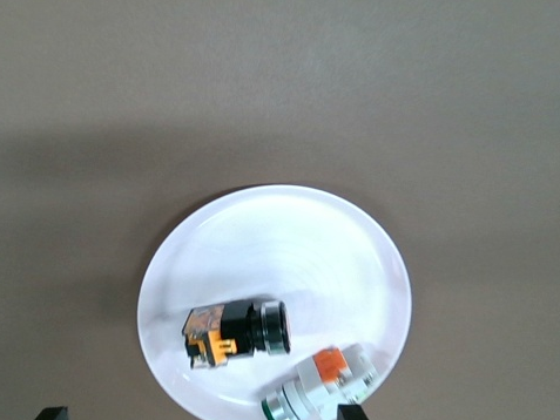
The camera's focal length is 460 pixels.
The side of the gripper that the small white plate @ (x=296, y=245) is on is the right.
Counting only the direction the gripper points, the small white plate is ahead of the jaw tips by 15 cm.
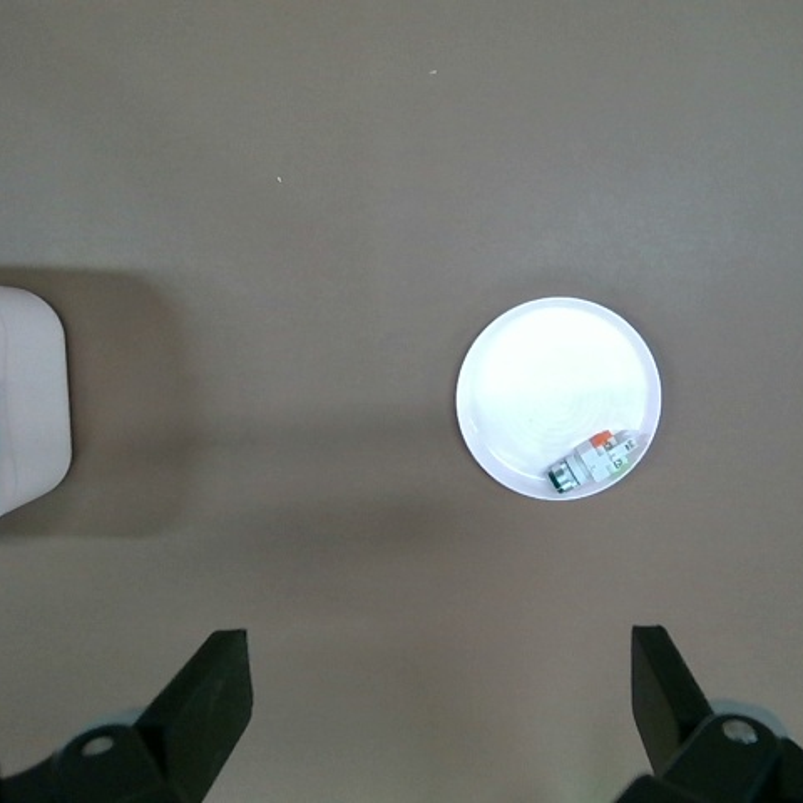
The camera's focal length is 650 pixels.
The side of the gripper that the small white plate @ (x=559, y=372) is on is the right.
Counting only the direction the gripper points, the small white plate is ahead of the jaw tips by 44 cm.
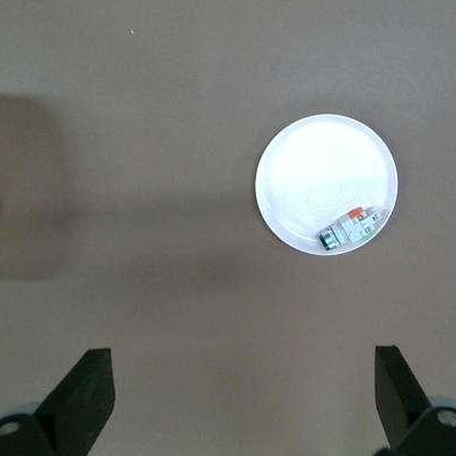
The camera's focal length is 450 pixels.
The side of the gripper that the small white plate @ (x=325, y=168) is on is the right.
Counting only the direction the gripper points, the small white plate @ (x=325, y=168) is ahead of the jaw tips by 43 cm.
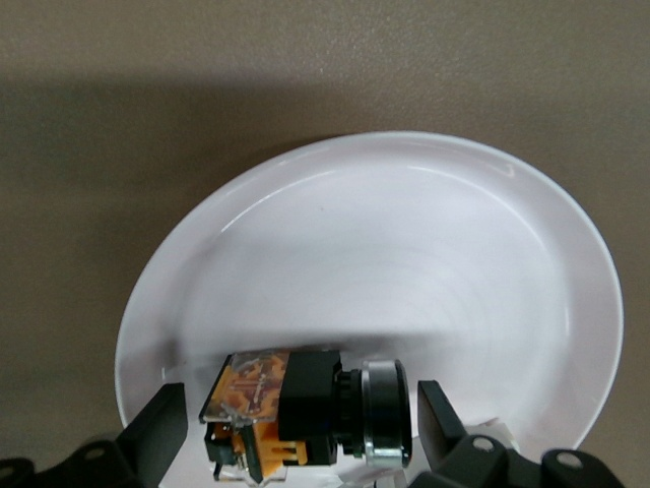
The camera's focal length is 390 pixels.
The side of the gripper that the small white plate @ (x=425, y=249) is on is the right.
